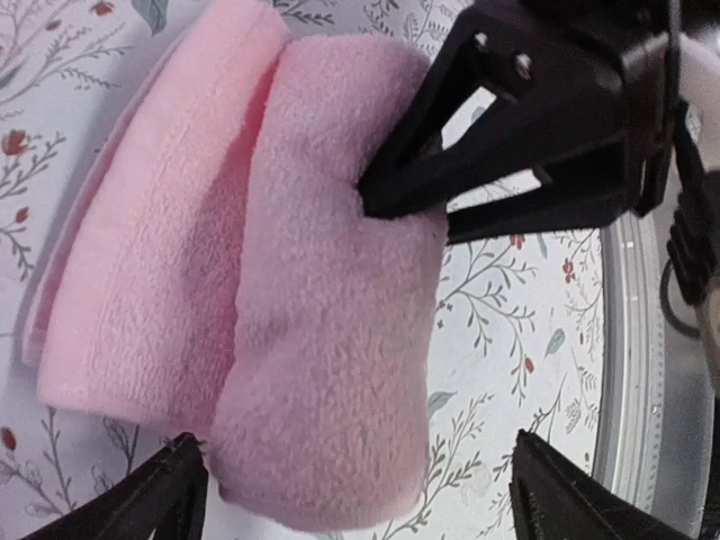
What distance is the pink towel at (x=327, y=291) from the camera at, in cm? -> 9.5 centimetres
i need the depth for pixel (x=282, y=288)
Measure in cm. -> 9.7 centimetres
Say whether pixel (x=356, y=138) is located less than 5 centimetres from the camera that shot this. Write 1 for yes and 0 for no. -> 0
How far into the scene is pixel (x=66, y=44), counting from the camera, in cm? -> 11.3 centimetres
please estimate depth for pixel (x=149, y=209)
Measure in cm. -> 10.2 centimetres
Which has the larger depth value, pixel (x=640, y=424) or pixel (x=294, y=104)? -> pixel (x=640, y=424)
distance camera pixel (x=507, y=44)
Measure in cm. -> 9.2 centimetres
